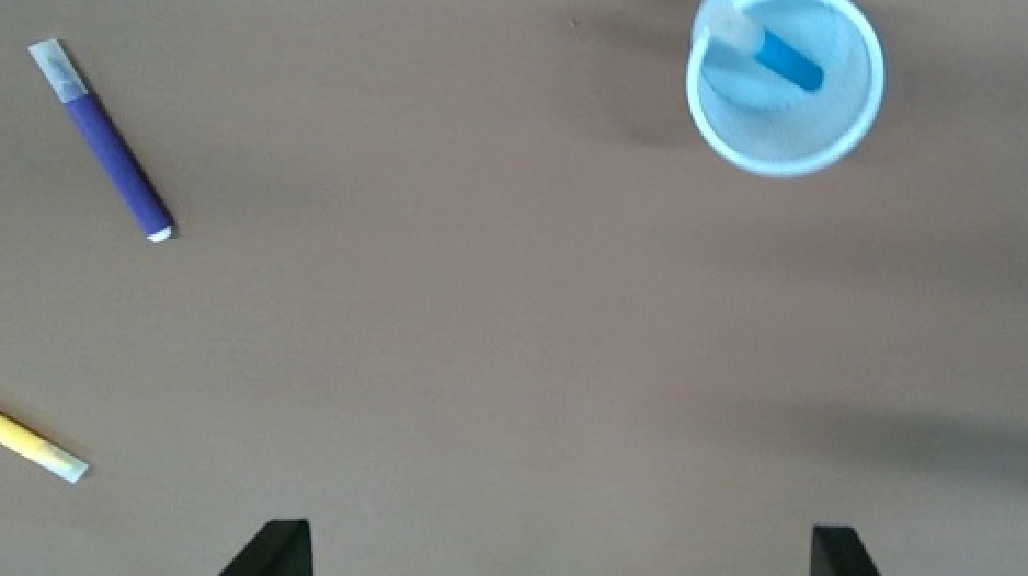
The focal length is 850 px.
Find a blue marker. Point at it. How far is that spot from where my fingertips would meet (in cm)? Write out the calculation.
Where the fingertips would meet: pixel (569, 546), depth ≈ 16.4 cm
Blue marker: pixel (82, 108), depth ≈ 50.0 cm
Ahead = object depth - fingertip depth = 50.0 - 16.4 = 33.6 cm
Right of the fingertips ≈ -31.2 cm
Down from the fingertips ≈ -13.7 cm
Total distance = √(ahead² + right² + down²) = √(33.6² + (-31.2)² + (-13.7)²) = 47.9 cm
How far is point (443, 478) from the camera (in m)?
0.62
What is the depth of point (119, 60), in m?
0.50
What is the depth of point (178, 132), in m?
0.52
